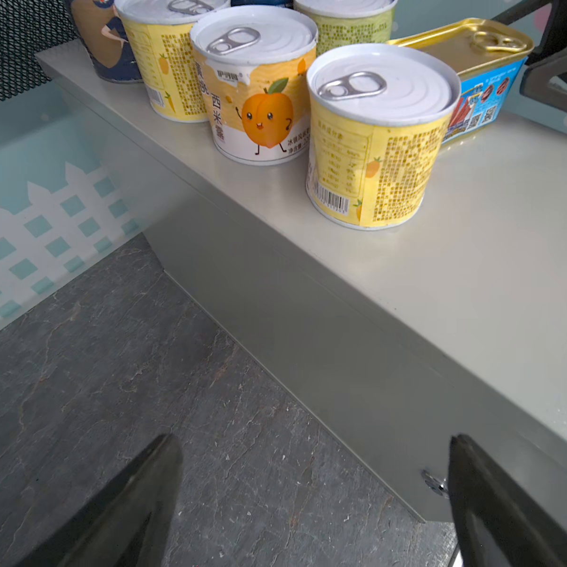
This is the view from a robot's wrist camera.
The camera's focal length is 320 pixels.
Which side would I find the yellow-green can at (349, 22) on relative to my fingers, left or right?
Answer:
right
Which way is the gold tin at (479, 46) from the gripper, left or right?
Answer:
right
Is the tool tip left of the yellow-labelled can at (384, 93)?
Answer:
yep
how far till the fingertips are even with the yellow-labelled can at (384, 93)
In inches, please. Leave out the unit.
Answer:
4.3
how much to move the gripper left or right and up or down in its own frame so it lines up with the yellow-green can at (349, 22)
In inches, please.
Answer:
1.1 right; 5.2 up
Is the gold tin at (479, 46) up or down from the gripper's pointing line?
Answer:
up
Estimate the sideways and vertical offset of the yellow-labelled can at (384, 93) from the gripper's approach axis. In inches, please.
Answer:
1.5 right; 3.6 up
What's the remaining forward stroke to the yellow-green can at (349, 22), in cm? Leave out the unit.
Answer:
19.4
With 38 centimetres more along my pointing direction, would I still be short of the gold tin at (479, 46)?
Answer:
nope
